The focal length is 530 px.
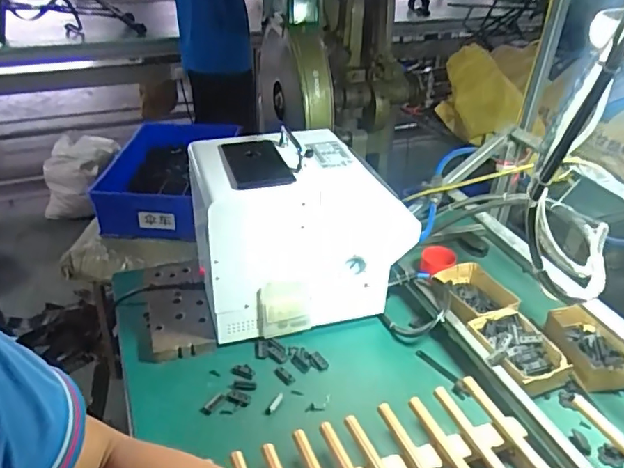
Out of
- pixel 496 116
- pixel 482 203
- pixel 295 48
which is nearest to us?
pixel 482 203

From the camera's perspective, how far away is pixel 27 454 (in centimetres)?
25.8

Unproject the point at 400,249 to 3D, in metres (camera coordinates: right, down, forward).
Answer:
(0.149, 0.027, 0.913)

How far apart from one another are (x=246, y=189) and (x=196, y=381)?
1.053ft

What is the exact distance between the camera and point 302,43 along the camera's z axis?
4.275 ft

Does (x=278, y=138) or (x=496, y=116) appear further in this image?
(x=496, y=116)

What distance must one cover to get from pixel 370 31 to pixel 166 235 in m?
0.80

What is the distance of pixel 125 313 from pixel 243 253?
339 millimetres

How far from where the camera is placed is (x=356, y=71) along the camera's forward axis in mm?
1436

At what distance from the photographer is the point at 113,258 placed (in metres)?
1.52

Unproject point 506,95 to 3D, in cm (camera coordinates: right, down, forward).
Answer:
(58.1, -41.3, 161.6)

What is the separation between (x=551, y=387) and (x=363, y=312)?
12.48 inches

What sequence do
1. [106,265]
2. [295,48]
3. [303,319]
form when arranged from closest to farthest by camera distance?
[303,319] < [295,48] < [106,265]

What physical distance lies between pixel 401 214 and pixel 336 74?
0.70 meters

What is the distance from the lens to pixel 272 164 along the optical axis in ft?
2.76

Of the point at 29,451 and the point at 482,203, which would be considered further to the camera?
the point at 482,203

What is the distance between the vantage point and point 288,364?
0.87m

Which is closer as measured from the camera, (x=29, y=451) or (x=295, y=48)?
(x=29, y=451)

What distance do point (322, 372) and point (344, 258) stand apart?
18.7 cm

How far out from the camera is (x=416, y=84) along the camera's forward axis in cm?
146.1

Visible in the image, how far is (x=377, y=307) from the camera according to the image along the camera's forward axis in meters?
0.96

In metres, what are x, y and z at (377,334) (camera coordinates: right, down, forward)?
(0.114, 0.176, 0.940)

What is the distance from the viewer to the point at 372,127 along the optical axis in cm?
152.2
